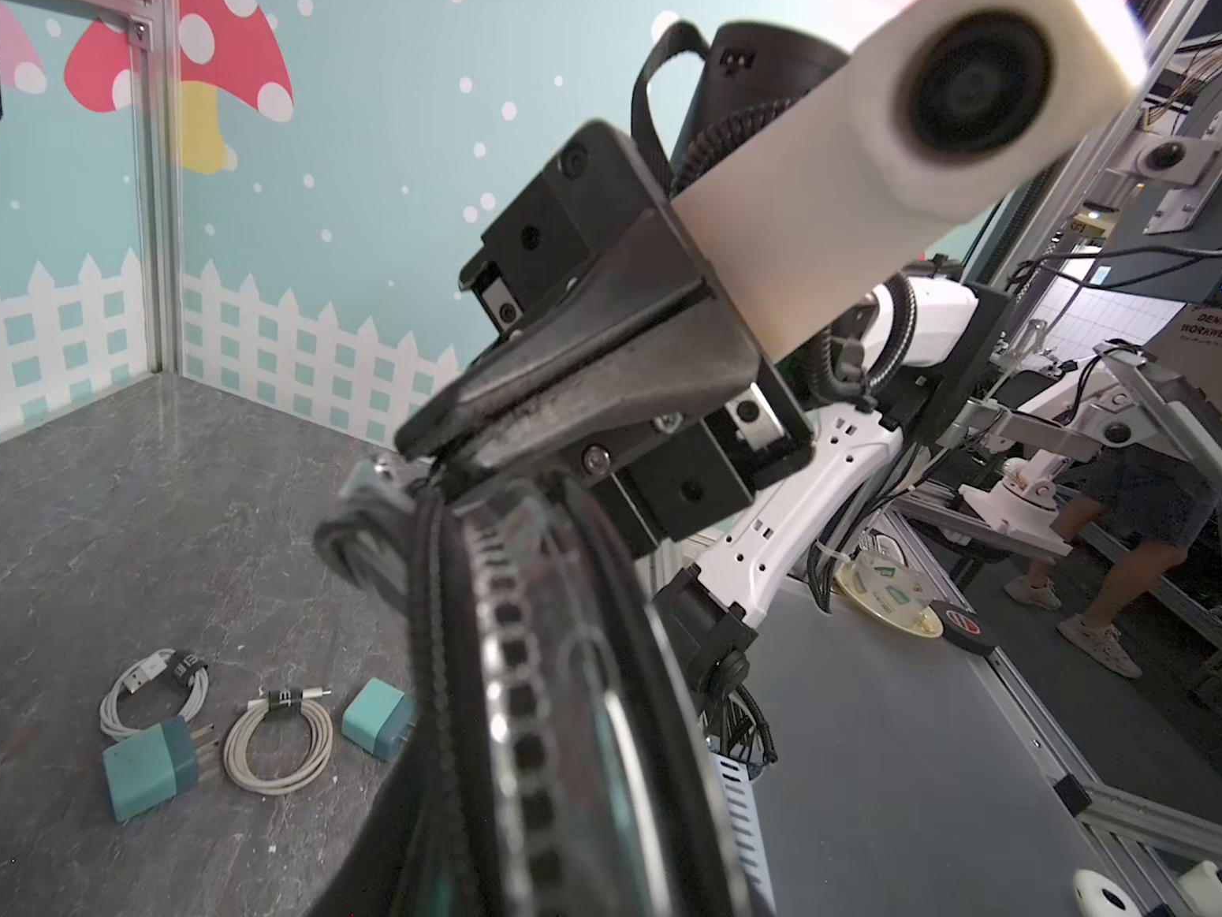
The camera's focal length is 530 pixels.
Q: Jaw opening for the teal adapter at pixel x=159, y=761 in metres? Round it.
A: 0.05
